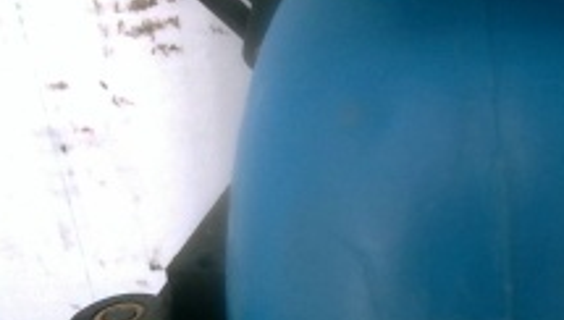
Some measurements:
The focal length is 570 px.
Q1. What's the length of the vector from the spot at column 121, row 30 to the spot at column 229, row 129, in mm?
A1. roughly 66mm

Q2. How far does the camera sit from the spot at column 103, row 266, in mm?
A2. Approximately 329mm.

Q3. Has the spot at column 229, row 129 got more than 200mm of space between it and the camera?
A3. Yep

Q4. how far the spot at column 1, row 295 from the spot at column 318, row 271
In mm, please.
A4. Best guess: 333mm.

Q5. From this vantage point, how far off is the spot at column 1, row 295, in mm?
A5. About 350mm.

